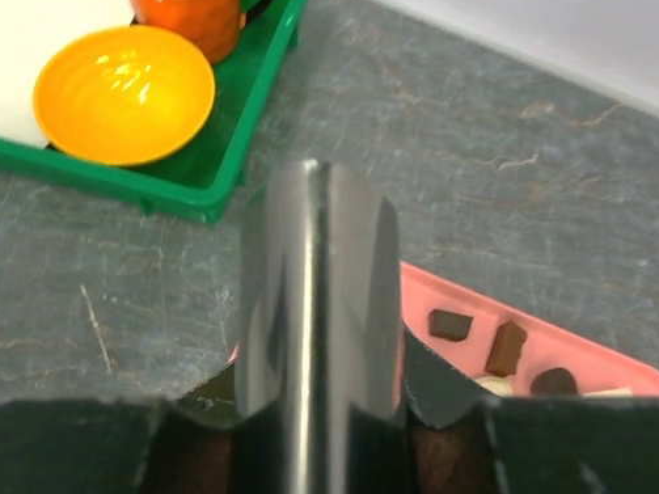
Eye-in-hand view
range to the spot at column 478, row 396 = 78 millimeters
the spot at column 647, row 102 depth value = 478 millimeters
line length the spot at column 478, row 396 to the spot at column 262, row 384 = 33 millimeters
d(the spot at column 278, row 155, the spot at column 304, row 298) = 355 millimeters
camera depth of the spot at column 398, row 400 = 77 millimeters
